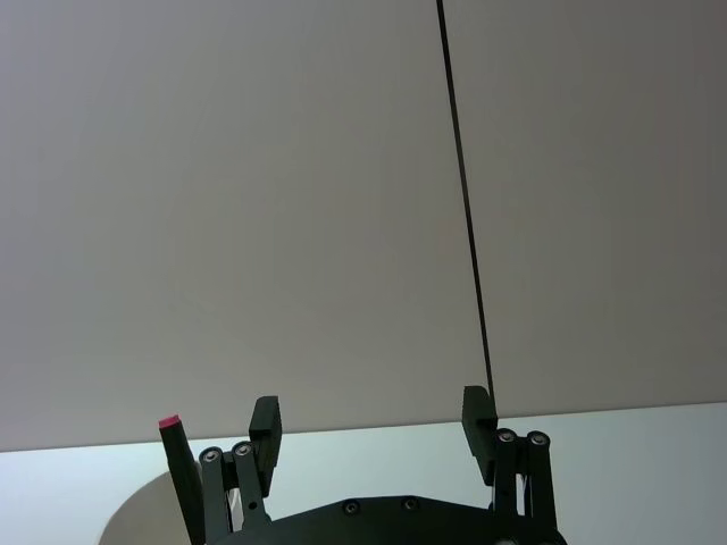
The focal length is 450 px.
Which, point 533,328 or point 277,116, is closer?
point 277,116

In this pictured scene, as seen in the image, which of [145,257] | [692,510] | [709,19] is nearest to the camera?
[709,19]

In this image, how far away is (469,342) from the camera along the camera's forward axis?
41.6cm

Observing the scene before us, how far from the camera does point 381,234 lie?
14.90 inches

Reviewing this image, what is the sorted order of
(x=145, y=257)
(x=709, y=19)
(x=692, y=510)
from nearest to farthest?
(x=709, y=19)
(x=692, y=510)
(x=145, y=257)

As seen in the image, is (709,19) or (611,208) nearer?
(709,19)

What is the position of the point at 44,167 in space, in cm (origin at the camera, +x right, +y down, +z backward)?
(-28.2, -9.5, -39.8)

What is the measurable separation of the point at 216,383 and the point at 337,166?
0.938ft

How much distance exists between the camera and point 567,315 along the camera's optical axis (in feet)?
1.272

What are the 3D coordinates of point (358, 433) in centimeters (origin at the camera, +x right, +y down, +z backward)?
(-0.1, 17.0, -47.3)

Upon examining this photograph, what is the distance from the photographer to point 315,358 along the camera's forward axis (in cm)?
45.5

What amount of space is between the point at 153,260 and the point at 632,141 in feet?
1.362

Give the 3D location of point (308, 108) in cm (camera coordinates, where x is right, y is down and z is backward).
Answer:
(-3.9, -12.5, -33.8)

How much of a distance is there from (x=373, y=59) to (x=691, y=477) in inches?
16.00

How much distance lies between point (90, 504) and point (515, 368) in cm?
46.2

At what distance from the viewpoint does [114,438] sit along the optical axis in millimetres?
565

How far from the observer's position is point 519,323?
399 mm

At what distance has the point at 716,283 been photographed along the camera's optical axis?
35.4 centimetres

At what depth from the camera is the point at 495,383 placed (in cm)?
43.4

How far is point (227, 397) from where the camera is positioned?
0.502 metres

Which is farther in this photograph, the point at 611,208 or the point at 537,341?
the point at 537,341

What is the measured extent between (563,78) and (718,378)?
30.4 cm

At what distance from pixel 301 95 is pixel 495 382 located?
31.3 cm
